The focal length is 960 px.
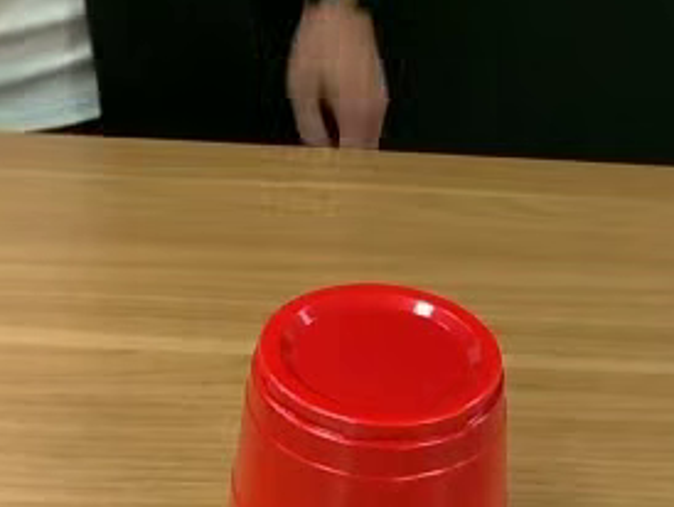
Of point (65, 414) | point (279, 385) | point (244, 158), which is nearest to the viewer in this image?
point (279, 385)

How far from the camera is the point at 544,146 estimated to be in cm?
84.2

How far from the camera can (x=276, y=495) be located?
0.234m

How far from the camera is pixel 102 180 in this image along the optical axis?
1.901 ft

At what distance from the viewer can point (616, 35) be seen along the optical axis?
795 mm

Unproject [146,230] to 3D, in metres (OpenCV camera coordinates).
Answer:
(-0.105, -0.013, 0.528)

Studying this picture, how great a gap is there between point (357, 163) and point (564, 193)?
0.430 feet

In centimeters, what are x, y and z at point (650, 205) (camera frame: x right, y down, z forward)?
(19.0, -3.0, 57.9)

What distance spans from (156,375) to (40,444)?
59 millimetres

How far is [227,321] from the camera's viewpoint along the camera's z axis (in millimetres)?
453

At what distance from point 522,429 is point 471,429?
0.580 ft

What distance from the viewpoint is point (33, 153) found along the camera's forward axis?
608 mm

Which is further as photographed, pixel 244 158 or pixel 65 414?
pixel 244 158

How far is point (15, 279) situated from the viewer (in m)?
0.478

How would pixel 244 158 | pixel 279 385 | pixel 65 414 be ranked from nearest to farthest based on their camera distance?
1. pixel 279 385
2. pixel 65 414
3. pixel 244 158

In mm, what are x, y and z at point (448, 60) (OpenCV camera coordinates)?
(95, -165, 805)

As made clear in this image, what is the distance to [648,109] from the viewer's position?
827mm

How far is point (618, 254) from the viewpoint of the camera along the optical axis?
525mm

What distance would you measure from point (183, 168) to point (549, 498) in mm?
328

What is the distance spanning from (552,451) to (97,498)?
0.175 meters

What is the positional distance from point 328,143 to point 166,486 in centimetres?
35.3
